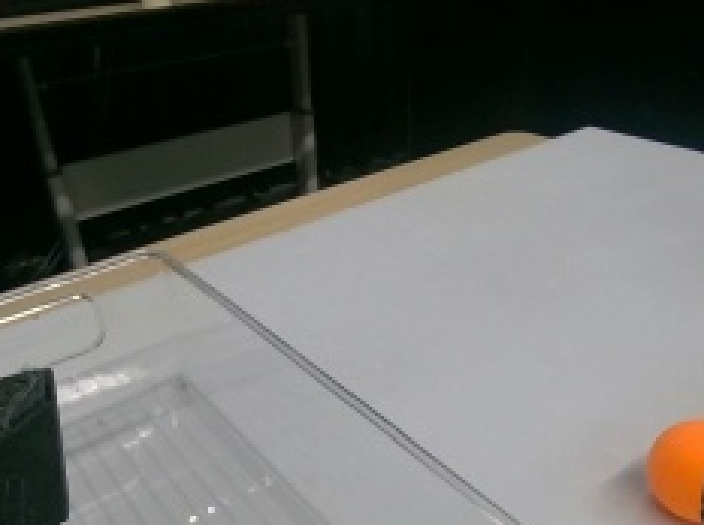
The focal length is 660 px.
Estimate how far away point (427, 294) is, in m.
0.435
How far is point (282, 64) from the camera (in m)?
1.921
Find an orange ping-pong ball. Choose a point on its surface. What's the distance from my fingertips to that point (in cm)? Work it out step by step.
Where the fingertips would meet: pixel (382, 393), depth ≈ 11.4 cm
Orange ping-pong ball: pixel (681, 454), depth ≈ 25.4 cm
Ahead = object depth - fingertip depth = 25.4 - 11.4 = 14.0 cm
Right of the fingertips ≈ 12.8 cm
Down from the fingertips ≈ 3.3 cm
Total distance = √(ahead² + right² + down²) = √(14.0² + 12.8² + 3.3²) = 19.3 cm
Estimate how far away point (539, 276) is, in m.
0.447
